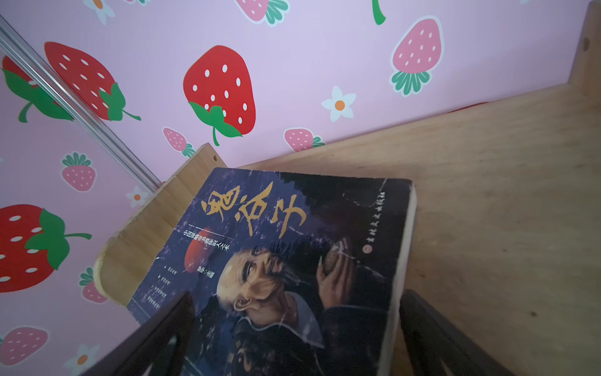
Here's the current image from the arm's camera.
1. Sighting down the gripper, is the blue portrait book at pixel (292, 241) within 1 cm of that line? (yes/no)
No
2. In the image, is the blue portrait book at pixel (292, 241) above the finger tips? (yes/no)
Yes
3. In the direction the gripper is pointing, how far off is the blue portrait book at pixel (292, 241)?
6.4 cm
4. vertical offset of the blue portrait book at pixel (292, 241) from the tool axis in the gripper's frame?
2.1 cm down
